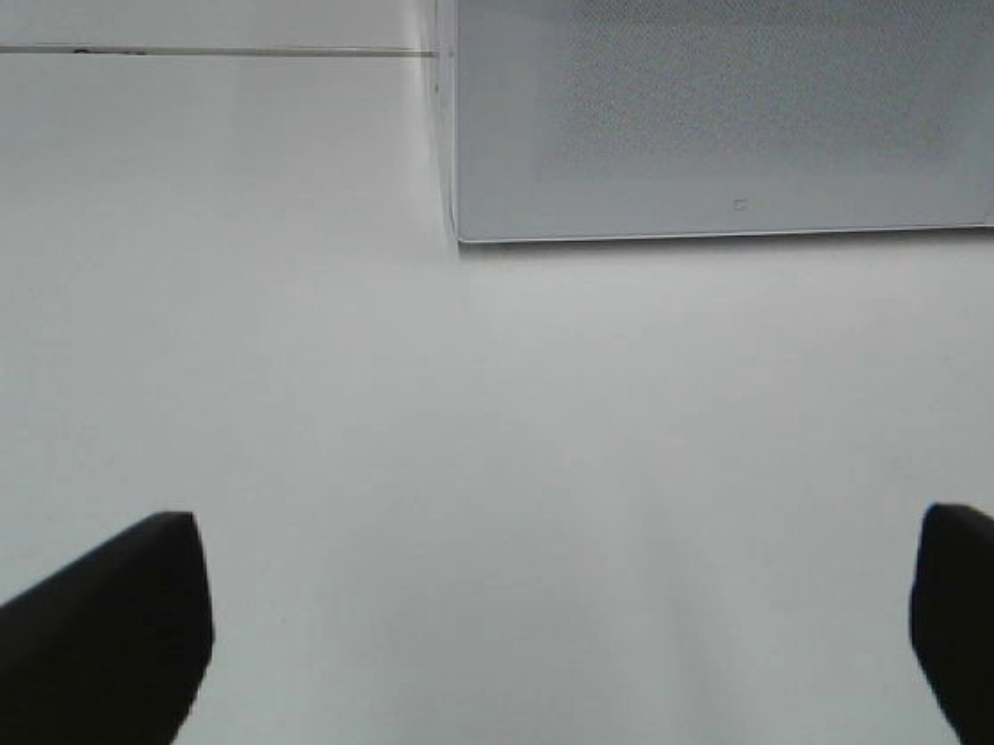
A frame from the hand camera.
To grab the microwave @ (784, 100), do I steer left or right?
Right.
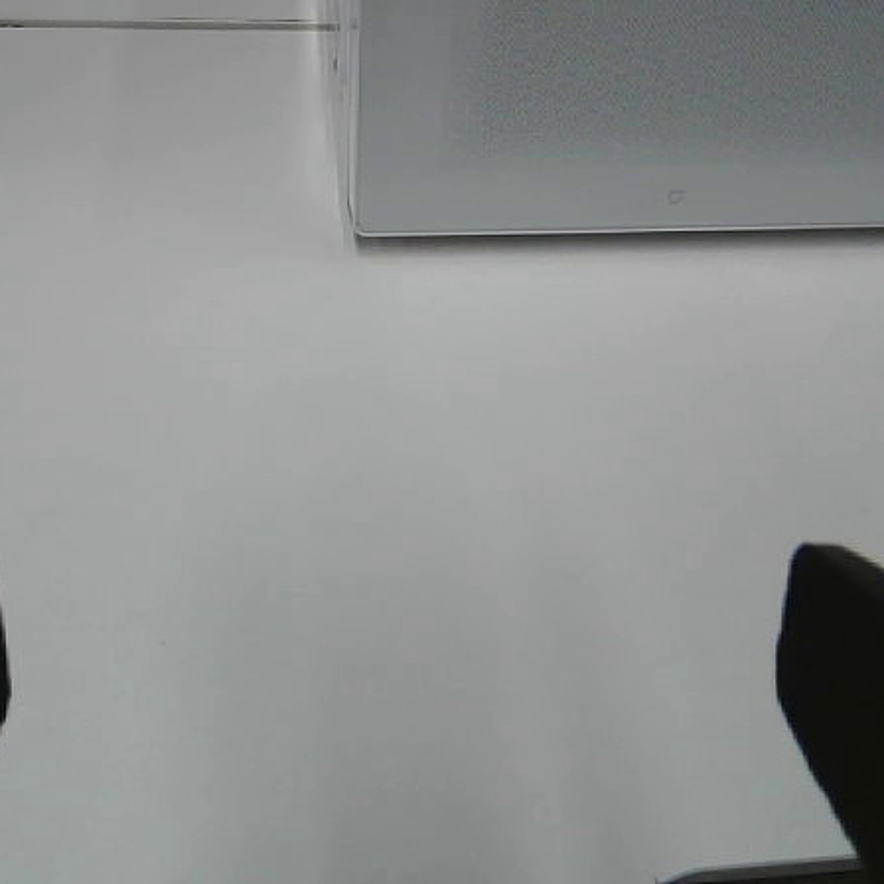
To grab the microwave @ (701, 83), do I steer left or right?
Right.
